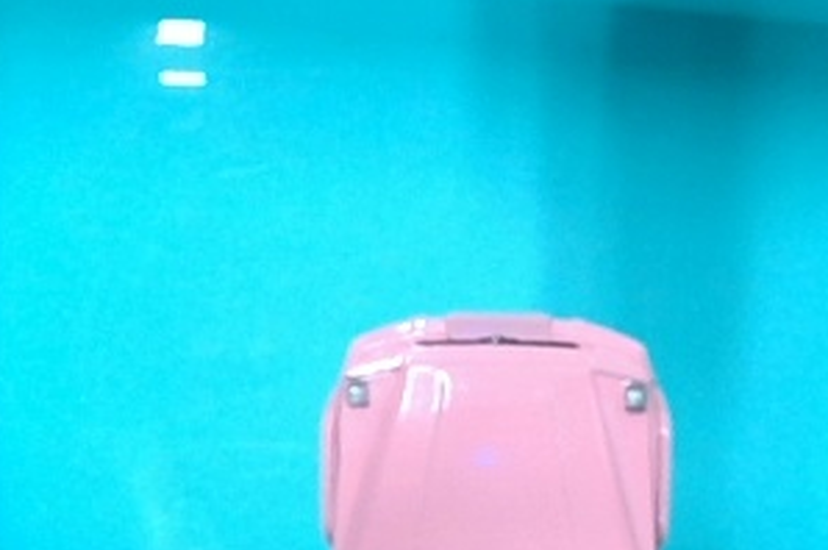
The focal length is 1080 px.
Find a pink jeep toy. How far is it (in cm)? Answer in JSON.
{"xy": [493, 443], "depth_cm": 16.0}
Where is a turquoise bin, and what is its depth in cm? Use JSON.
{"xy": [104, 87], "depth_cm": 30.3}
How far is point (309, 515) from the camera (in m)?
0.324
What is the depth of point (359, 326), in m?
0.319
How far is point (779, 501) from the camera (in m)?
0.337
